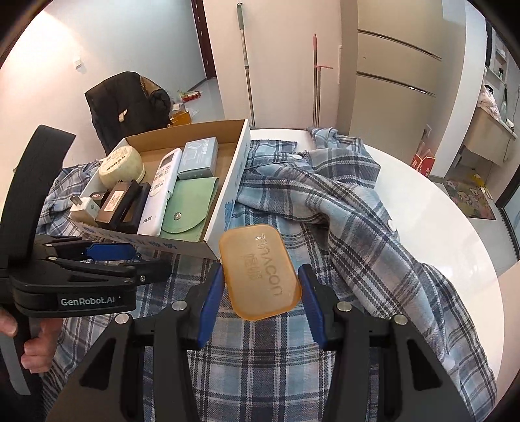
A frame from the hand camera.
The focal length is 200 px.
Input: I'd like to know the width of the orange soap bar. Report lengths in cm.
Output: 4.1 cm
Input: What distance is the box from the camera at in cm?
Output: 20.9 cm
Input: From the box seen at (234, 188), how far is the blue plaid shirt seen at (340, 207) in cm?
Output: 11.1 cm
Input: Now find how far the orange soap bar seen at (258, 273) is from the chair seen at (127, 104). Report lengths in cm.
Output: 151.5 cm
